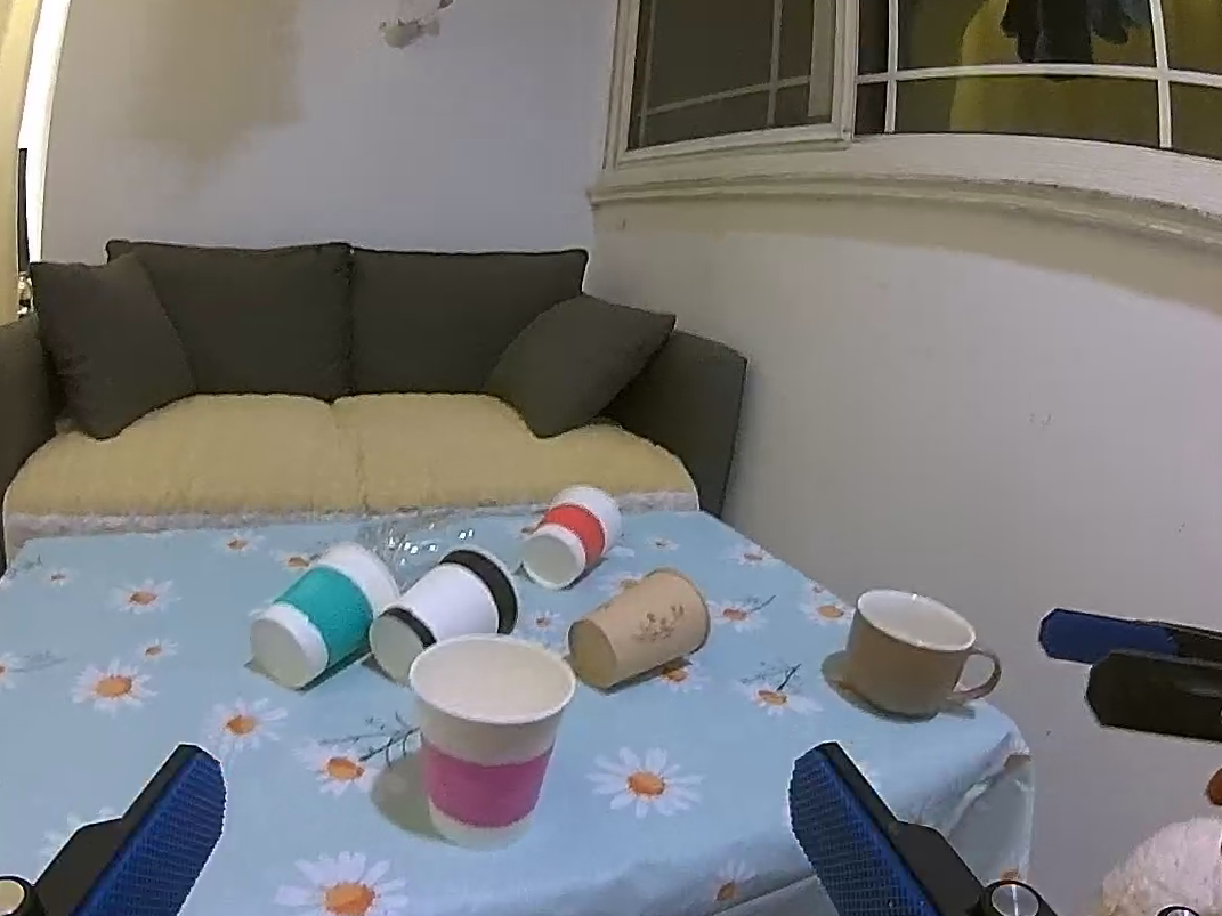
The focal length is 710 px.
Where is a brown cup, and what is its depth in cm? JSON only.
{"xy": [655, 618], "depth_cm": 47.9}
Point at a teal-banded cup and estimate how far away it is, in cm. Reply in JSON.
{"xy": [313, 629], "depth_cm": 43.5}
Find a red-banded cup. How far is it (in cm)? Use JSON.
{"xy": [579, 526], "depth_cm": 62.7}
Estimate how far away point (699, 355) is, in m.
1.198
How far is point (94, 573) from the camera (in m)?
0.561
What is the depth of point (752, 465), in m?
1.205
